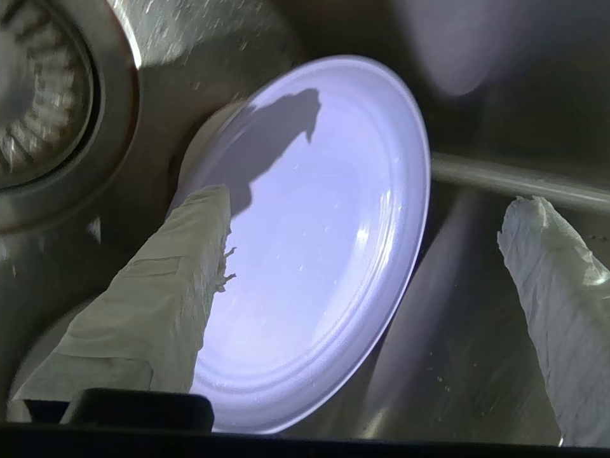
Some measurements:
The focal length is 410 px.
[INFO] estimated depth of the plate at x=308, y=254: 26 centimetres
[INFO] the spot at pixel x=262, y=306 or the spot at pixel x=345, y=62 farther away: the spot at pixel x=262, y=306
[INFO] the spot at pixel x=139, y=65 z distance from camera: 20 centimetres
